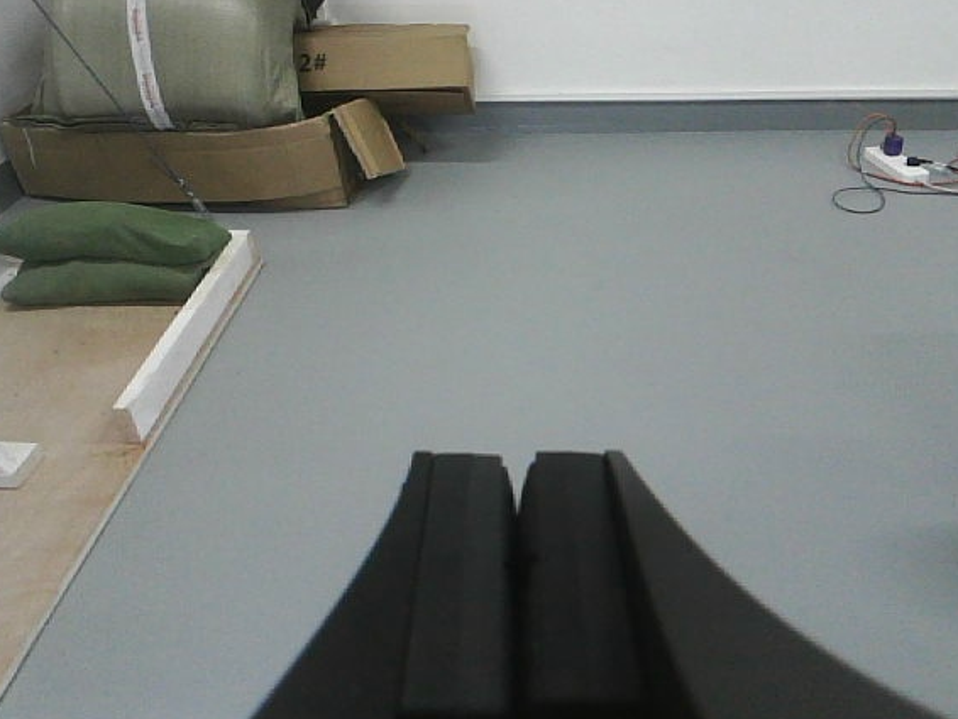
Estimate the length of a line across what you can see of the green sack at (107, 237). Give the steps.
Actual size ≈ 12.5 cm
Edges: (107, 260), (109, 204)
Size in pixels = sqrt((109 - 107)^2 + (260 - 204)^2) = 56 px
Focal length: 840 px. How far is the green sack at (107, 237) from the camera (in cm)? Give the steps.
Depth = focal length * actual size / size in pixels = 840 * 12.5 / 56 = 187.5 cm
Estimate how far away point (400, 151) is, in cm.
264.3
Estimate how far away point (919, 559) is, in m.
1.243
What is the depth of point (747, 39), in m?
2.571
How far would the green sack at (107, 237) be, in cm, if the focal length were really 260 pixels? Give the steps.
Depth = focal length * actual size / size in pixels = 260 * 12.5 / 56 = 58.0 cm
